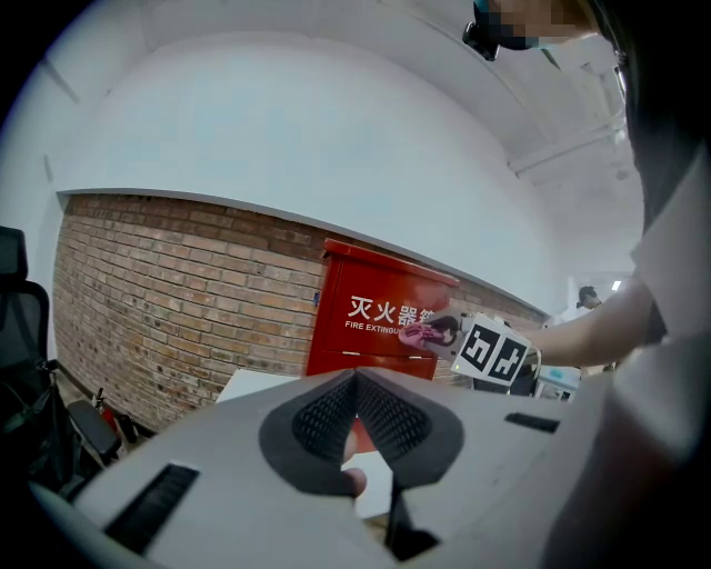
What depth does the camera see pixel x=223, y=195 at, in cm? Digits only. 49.1
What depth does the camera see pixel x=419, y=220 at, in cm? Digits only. 75.0
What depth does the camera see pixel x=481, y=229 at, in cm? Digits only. 91.8
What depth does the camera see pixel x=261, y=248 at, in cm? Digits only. 66.5
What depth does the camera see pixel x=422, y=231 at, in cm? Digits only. 75.6
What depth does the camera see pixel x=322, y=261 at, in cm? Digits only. 74.7
